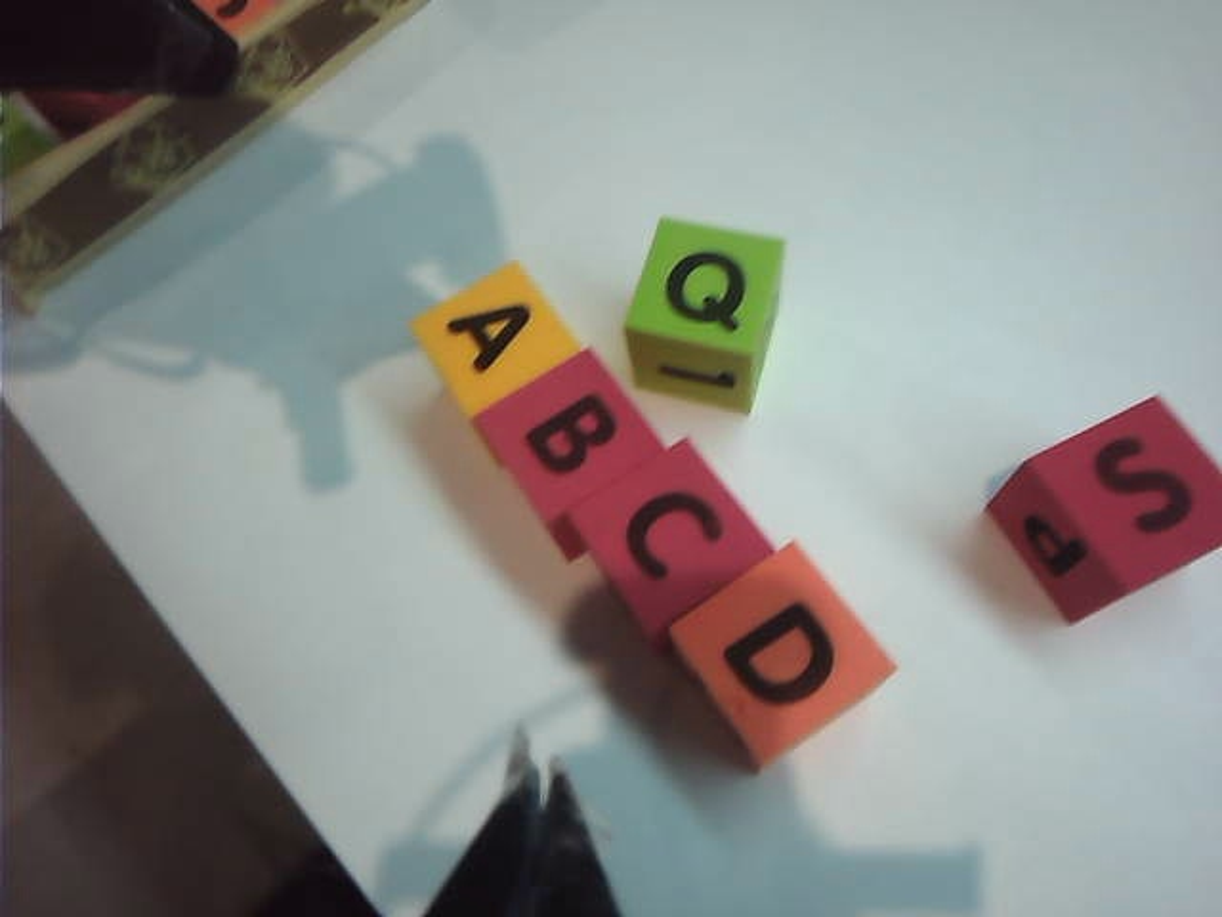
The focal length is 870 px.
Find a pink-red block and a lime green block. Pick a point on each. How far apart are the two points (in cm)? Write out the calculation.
Pink-red block: pixel (1114, 507), depth ≈ 27.1 cm
Lime green block: pixel (697, 329), depth ≈ 31.3 cm
Gap across the image ≈ 14.0 cm
Depth gap = 31.3 − 27.1 = 4.2 cm
Total distance = √(gap across the image² + depth gap²) = √(14.0² + 4.2²) = 14.6 cm
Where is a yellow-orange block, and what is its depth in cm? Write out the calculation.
Pixel: (489, 339)
Edge pixels: (439, 370), (546, 303)
Span in pixels = √((546 − 439)² + (370 − 303)²) = 126 px
Physical span ≈ 4.7 cm
Distance from the camera = focal length × physical span / span in pixels = 870 × 4.7 / 126 = 32.5 cm
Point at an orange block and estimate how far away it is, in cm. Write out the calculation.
Pixel: (783, 658)
Edge pixels: (733, 583), (830, 721)
Span in pixels = √((830 − 733)² + (721 − 583)²) = 169 px
Physical span ≈ 4.9 cm
Distance from the camera = focal length × physical span / span in pixels = 870 × 4.9 / 169 = 25.2 cm
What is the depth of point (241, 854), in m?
1.04
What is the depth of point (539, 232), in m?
0.40
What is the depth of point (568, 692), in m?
0.32
